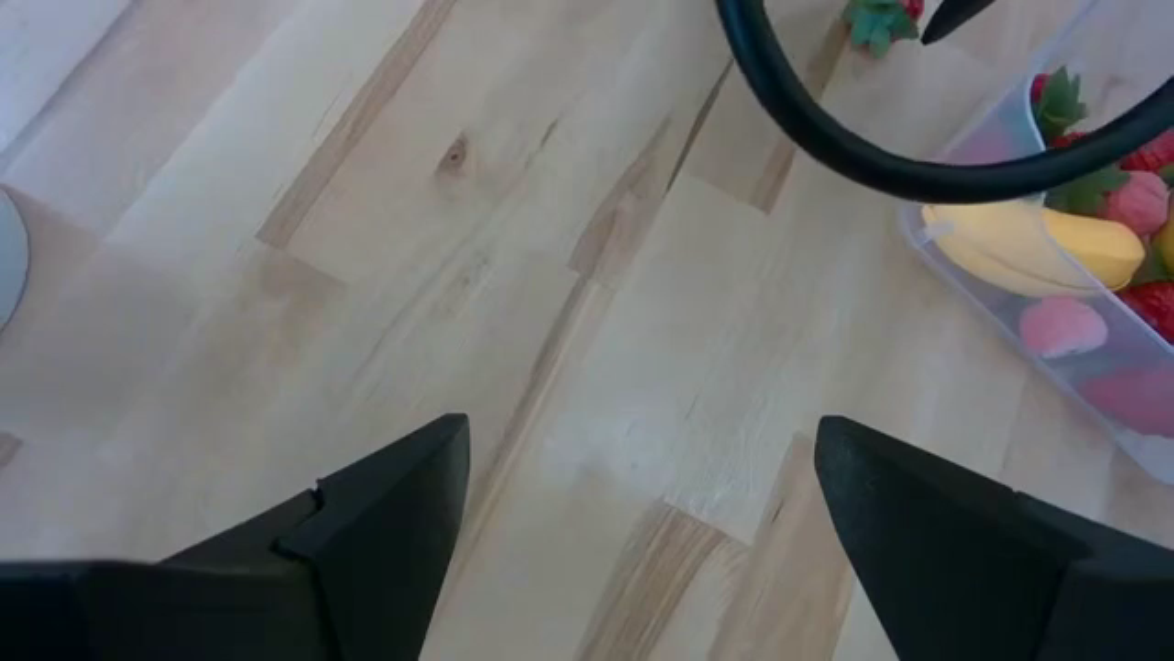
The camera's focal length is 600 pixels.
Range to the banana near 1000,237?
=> about 232mm
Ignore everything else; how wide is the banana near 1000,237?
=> about 34mm
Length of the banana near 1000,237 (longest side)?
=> about 80mm
